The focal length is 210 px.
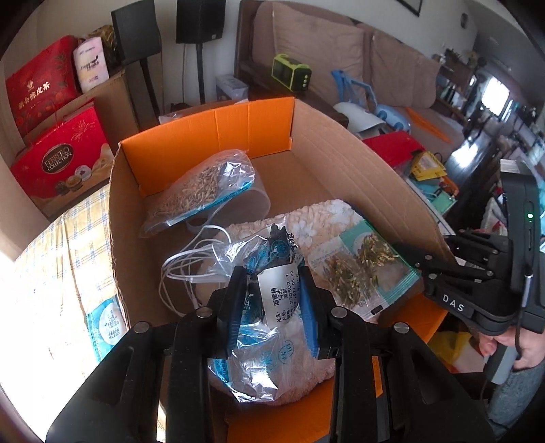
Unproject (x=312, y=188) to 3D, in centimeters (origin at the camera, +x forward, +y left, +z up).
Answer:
(28.0, -5.7, 4.2)

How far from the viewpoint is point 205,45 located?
2.259ft

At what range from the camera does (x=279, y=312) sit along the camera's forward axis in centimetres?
11.1

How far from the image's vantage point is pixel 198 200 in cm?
17.0

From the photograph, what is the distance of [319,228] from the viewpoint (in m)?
0.201

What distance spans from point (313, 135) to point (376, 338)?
0.252m

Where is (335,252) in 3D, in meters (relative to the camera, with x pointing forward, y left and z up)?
(0.183, -0.059, -0.030)

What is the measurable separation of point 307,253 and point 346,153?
129 millimetres

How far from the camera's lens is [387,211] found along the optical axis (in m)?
0.209

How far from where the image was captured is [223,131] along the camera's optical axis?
24.6 cm

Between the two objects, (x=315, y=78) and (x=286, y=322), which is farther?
(x=315, y=78)

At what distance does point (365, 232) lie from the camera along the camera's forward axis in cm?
19.1

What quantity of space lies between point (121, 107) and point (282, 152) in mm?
525

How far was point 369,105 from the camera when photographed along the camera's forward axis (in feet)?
2.629

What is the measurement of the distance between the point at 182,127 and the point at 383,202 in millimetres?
243

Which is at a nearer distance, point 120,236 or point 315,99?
point 120,236

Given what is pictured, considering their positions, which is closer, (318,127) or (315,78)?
(318,127)

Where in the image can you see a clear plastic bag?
(269, 273)
